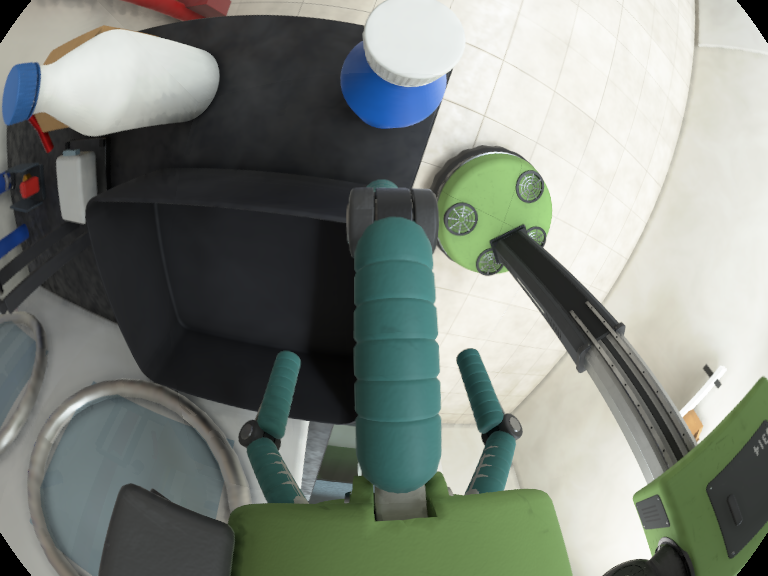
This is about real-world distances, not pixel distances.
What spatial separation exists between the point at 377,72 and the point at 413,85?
1.5 cm

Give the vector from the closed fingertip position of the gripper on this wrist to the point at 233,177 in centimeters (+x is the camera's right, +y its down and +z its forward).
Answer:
(-16.2, -13.4, 12.1)

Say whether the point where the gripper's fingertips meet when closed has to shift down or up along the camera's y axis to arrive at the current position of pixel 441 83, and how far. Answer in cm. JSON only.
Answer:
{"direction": "up", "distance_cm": 13.0}

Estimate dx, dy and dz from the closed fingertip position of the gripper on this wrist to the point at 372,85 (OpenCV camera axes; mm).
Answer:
(-3, -113, -22)

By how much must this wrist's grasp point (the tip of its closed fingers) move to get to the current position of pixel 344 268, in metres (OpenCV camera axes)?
(-0.052, -0.041, 0.244)

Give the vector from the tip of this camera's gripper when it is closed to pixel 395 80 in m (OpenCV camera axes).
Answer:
(0.006, -0.087, -0.053)

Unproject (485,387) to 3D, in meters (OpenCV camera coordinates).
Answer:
(0.049, 0.048, 0.121)

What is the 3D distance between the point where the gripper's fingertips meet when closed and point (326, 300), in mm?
284

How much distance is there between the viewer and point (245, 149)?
0.280m

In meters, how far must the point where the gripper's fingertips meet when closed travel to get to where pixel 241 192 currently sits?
0.177

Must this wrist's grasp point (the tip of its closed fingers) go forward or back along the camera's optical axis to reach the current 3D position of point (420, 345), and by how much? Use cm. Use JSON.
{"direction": "back", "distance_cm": 9.2}

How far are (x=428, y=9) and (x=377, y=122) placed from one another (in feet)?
0.316

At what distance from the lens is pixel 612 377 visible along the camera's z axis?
440mm

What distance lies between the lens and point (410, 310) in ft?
0.129

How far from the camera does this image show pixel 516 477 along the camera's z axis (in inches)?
74.76

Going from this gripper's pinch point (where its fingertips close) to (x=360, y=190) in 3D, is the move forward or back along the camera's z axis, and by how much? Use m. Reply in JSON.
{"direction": "back", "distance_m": 0.083}

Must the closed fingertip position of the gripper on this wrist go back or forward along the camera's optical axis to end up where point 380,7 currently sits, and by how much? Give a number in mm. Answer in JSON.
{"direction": "back", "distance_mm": 75}

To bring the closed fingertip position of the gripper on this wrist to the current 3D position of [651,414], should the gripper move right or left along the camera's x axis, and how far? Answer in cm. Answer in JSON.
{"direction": "right", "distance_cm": 54.7}

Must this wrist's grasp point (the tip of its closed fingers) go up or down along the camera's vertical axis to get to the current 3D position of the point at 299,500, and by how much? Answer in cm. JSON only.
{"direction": "down", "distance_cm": 5.6}
